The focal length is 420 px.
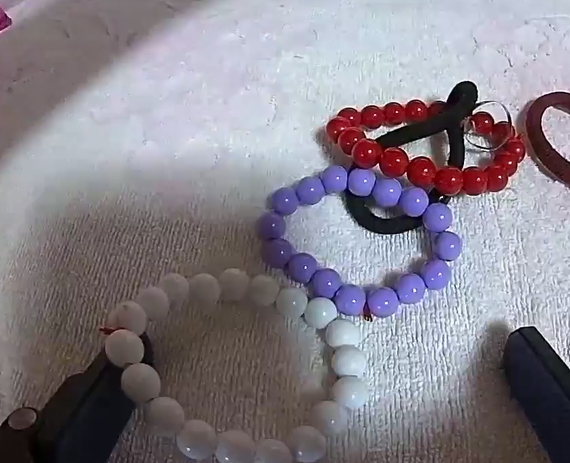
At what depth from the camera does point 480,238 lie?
0.12 m

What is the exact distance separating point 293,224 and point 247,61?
0.09 metres

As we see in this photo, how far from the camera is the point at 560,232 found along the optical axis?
115mm

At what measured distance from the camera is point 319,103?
154 millimetres

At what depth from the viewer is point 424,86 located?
157 millimetres

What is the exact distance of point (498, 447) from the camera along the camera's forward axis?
83 mm

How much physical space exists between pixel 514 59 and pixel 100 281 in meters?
0.20

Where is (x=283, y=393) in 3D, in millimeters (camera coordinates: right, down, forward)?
(-1, 41, 98)

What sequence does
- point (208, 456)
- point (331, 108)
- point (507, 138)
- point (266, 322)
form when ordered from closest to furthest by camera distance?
point (208, 456) → point (266, 322) → point (507, 138) → point (331, 108)

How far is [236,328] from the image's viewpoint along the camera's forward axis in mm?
109

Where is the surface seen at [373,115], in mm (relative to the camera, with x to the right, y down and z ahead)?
(32, -42, 143)

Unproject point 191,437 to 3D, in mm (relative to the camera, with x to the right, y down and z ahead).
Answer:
(-24, 50, 90)

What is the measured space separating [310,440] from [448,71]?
6.06 inches

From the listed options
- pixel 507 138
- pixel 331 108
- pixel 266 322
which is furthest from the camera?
pixel 331 108

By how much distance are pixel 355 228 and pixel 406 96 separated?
0.219 ft

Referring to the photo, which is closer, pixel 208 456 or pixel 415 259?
pixel 208 456

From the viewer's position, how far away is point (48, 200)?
13.7cm

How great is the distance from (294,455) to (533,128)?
0.458 feet

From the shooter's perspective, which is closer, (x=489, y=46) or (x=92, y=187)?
(x=92, y=187)

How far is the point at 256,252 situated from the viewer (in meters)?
0.12

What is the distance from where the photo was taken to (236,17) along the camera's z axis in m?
0.20

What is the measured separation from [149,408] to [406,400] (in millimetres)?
64

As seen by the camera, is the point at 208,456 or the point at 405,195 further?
the point at 405,195
